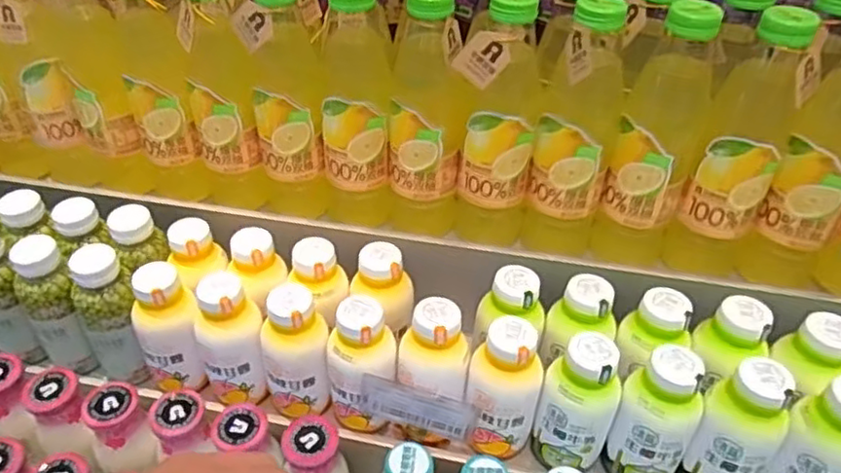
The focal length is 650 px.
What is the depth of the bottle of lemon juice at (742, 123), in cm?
55.9
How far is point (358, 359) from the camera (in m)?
0.556
